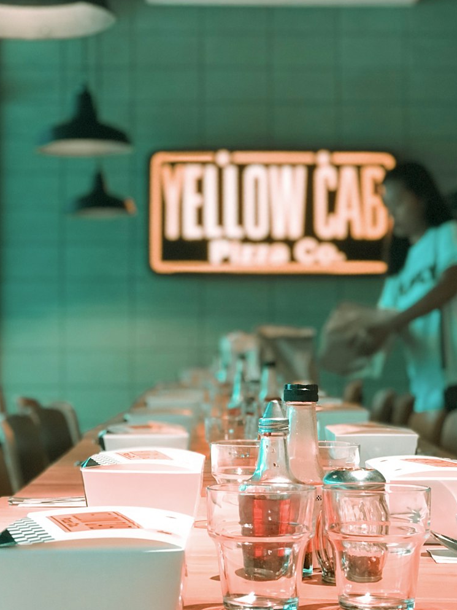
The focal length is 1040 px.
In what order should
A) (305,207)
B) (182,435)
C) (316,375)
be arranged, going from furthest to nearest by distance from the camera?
(305,207), (316,375), (182,435)

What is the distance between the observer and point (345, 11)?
7565 mm

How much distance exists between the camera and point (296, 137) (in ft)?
24.5

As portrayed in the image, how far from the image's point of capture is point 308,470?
1.22 metres

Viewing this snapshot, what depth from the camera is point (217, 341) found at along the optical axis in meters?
7.41

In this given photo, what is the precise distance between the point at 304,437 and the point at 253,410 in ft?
4.10

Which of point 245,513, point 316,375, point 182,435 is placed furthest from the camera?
point 316,375

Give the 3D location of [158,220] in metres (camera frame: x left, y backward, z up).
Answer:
(0.49, -7.24, 0.59)

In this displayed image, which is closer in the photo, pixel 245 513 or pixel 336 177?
pixel 245 513

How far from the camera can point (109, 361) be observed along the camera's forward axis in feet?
24.4

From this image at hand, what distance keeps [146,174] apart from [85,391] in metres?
1.61

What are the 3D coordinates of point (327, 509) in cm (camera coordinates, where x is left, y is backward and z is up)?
(-10, -108, -21)

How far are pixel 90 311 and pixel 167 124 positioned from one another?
1.46m

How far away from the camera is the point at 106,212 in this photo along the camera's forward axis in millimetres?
6407

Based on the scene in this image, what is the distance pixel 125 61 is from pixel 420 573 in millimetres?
6682

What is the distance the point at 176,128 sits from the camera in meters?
7.48

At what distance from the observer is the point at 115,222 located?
24.3ft

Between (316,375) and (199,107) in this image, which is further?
(199,107)

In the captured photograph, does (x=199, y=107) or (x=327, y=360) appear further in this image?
(x=199, y=107)

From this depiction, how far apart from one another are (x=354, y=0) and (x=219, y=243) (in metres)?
2.04

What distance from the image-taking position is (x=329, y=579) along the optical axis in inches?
46.7

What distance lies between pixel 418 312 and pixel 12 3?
310 centimetres

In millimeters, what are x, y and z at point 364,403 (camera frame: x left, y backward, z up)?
(-974, -7433, -701)
